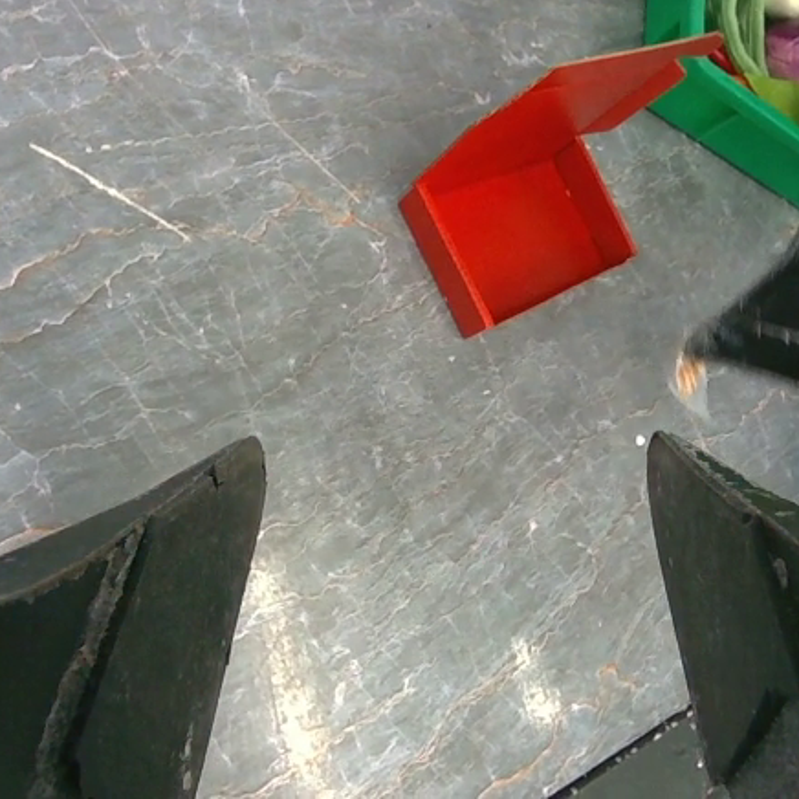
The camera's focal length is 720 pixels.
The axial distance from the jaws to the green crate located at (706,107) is 37.0 centimeters.
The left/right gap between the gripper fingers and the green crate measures 17.2 centimeters right.
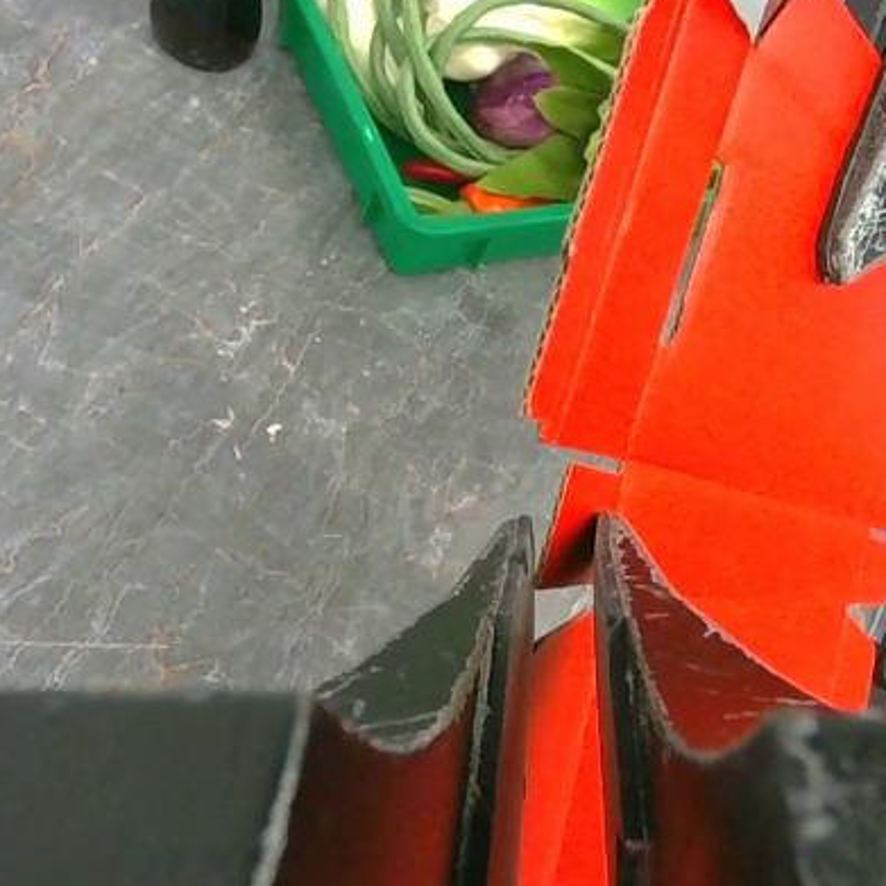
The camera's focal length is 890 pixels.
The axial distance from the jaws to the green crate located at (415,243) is 32.7 centimeters.
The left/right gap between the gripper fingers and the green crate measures 8.7 centimeters left.
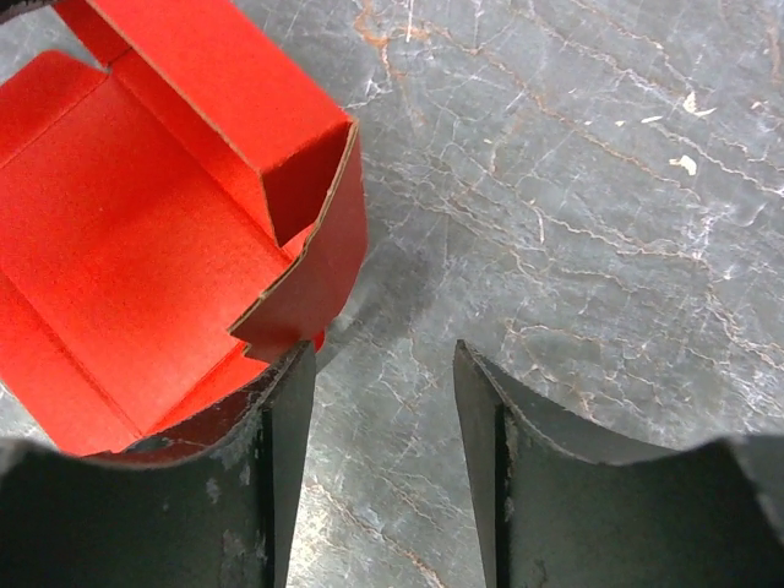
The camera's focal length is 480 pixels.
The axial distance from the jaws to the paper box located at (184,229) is 5.0 centimeters.
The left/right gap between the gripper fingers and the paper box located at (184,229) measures 7.3 centimeters left.
